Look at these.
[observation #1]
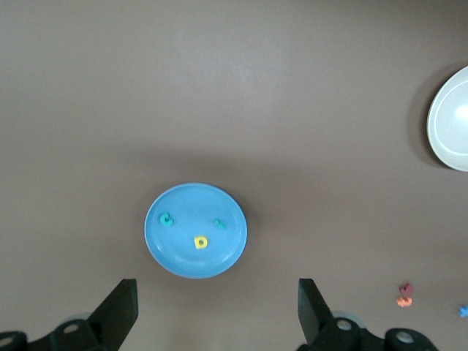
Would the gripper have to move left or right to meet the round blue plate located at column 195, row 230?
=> Left.
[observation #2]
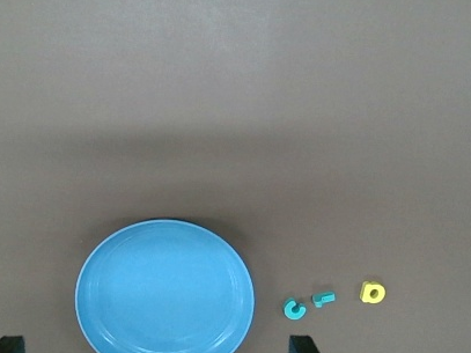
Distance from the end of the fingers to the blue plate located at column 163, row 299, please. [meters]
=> 0.361m.
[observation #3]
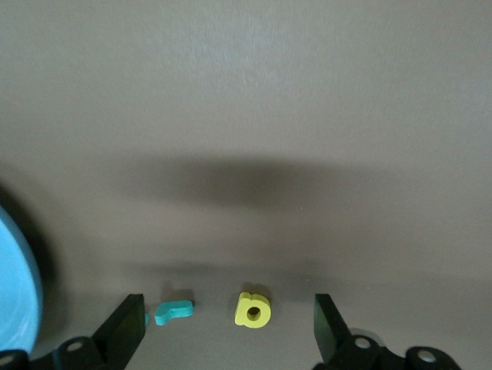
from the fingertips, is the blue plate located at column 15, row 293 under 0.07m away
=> No.
